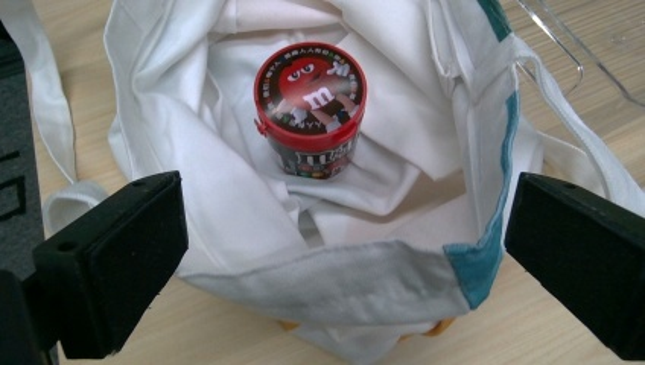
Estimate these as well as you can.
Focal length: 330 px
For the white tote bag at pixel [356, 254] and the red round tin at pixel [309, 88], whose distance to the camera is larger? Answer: the red round tin
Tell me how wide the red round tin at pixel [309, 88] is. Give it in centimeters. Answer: about 5.8 cm
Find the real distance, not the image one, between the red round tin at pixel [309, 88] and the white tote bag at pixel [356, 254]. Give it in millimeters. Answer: about 97 mm
